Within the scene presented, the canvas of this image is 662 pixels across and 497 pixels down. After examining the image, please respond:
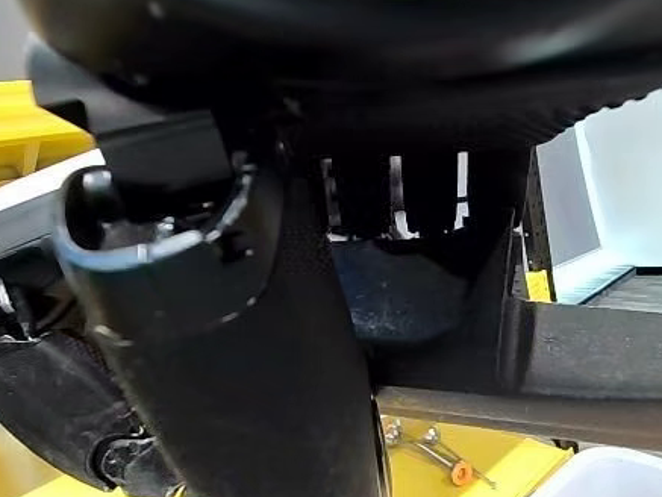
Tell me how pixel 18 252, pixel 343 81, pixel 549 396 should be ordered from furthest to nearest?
pixel 18 252 → pixel 549 396 → pixel 343 81

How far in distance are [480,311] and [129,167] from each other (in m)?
0.067

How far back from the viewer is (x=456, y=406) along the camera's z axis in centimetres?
8.1

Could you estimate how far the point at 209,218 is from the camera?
0.183ft

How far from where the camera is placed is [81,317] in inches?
7.31

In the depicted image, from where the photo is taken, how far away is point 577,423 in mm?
76

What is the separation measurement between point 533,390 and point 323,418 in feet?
0.124

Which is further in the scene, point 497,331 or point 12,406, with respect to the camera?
point 12,406

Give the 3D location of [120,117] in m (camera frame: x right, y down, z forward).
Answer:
(-0.025, -0.016, 0.058)

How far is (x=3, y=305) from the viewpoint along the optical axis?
0.174 metres

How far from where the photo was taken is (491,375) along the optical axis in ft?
0.262

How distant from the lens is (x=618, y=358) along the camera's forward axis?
0.255 ft

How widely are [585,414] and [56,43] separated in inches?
3.68

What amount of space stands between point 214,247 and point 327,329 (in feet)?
0.070

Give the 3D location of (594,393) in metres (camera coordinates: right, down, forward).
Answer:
(0.046, 0.025, 0.074)

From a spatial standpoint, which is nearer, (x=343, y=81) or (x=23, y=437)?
(x=343, y=81)

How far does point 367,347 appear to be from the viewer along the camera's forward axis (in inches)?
3.43

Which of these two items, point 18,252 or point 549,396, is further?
point 18,252

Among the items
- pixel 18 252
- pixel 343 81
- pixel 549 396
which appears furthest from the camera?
pixel 18 252

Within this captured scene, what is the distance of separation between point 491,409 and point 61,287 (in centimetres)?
16.5

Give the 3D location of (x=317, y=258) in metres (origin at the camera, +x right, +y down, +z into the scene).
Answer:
(-0.002, 0.001, 0.065)

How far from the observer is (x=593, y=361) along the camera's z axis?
0.078m

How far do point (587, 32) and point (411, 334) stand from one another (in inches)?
2.29
